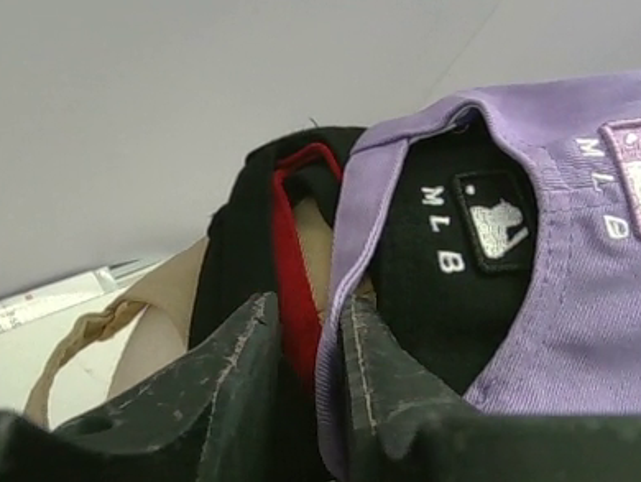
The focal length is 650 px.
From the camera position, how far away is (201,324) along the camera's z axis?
0.158m

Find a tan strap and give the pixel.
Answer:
(114, 323)

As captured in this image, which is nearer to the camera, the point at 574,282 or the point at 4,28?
the point at 574,282

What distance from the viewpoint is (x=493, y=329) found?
0.136 m

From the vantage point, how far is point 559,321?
134 millimetres

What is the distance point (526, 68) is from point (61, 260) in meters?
0.572

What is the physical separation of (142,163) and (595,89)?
47.6 centimetres

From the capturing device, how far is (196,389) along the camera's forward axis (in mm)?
89

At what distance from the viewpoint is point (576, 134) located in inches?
6.09

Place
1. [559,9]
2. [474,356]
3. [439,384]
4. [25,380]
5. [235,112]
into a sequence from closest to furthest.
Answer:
[439,384]
[474,356]
[25,380]
[235,112]
[559,9]

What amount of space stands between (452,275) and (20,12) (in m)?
0.340

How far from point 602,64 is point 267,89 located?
0.387 meters

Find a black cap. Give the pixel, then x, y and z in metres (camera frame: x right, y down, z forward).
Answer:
(242, 250), at (-0.019, 0.002, 0.156)

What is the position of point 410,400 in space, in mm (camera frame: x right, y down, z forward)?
(12, 21, 85)

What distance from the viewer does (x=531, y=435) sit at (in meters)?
0.033

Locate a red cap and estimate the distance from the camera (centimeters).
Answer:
[295,268], 14.5 centimeters

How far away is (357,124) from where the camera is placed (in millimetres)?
810

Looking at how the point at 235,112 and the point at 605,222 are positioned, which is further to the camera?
the point at 235,112

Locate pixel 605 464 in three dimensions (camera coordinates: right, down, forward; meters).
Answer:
(0.014, 0.011, 0.032)

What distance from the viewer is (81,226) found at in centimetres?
59.8
